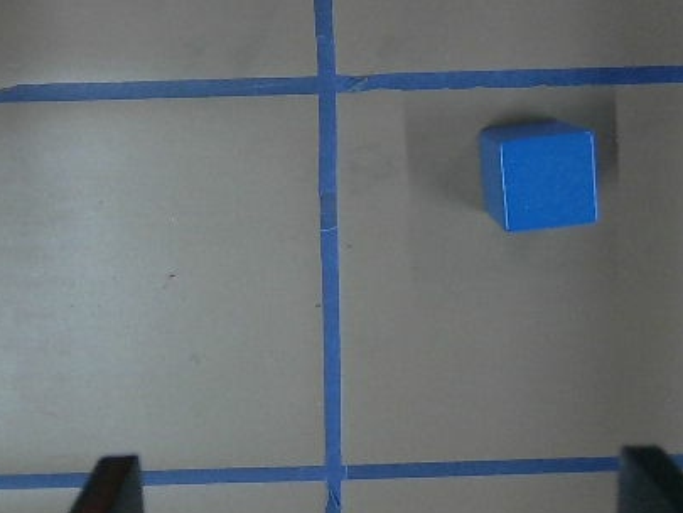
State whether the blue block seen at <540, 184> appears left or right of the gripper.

right

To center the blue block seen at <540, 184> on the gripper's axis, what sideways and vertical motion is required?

right: 10.2 centimeters; up: 3.1 centimeters

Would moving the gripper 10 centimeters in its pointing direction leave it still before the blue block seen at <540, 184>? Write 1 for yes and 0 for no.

1

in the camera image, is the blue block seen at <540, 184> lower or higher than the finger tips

higher

